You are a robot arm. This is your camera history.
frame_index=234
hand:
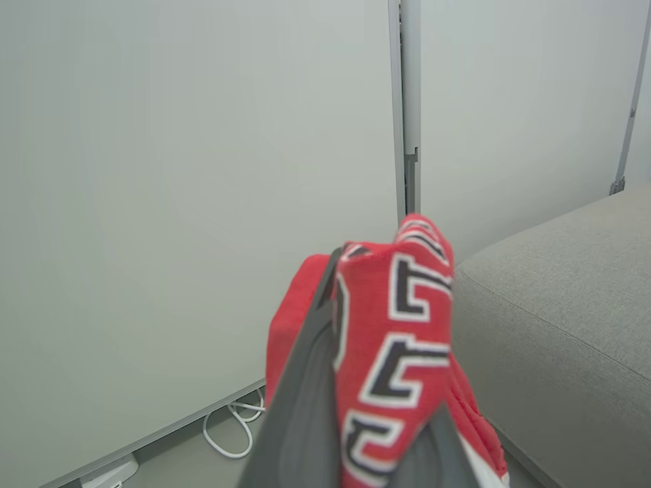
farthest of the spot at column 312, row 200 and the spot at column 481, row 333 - The spot at column 312, row 200.
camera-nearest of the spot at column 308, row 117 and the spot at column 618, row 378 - The spot at column 618, row 378.
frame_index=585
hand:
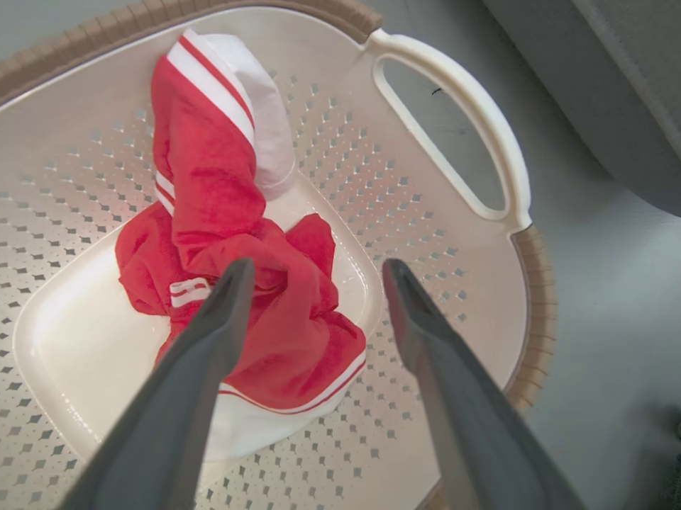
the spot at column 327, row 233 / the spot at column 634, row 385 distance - 355 millimeters.
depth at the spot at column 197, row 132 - 158 millimeters.
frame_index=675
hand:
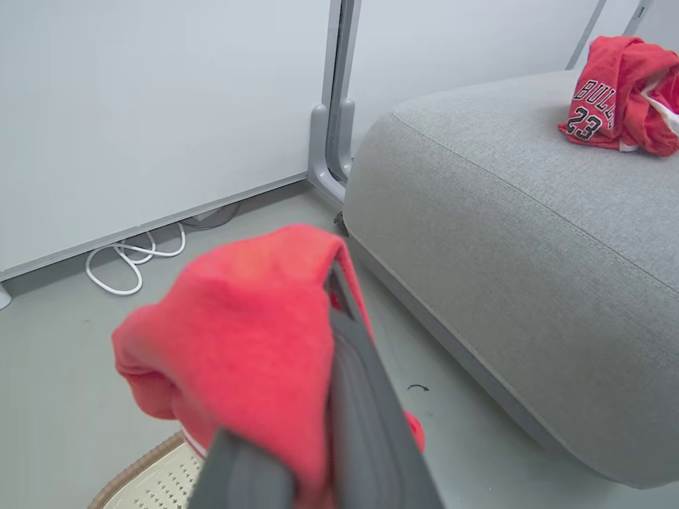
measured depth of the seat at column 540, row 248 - 359 millimeters.
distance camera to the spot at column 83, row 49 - 421 millimeters.
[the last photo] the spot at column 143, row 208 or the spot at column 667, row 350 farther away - The spot at column 143, row 208.
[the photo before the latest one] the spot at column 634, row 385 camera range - 349 millimeters.
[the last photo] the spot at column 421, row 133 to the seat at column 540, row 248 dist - 211 millimeters.
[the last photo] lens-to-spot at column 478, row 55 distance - 932 millimeters.
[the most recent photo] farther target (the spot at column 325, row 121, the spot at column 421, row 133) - The spot at column 325, row 121.
